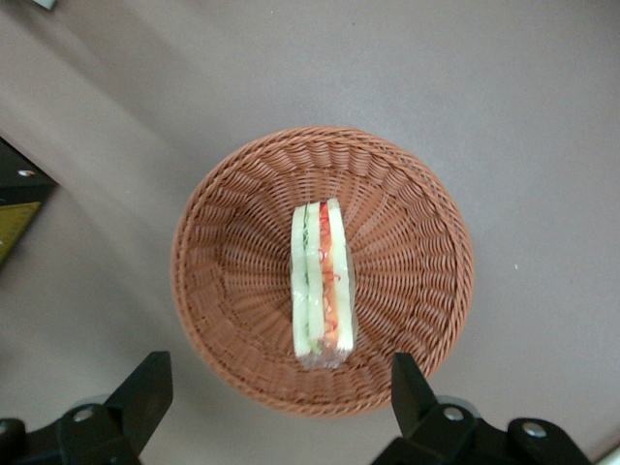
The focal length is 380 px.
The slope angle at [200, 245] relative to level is 60 deg.
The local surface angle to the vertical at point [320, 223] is 44 deg.
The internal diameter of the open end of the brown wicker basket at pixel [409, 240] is 275 millimetres.
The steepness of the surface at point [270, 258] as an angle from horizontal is 4 deg.
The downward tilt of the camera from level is 79 deg.
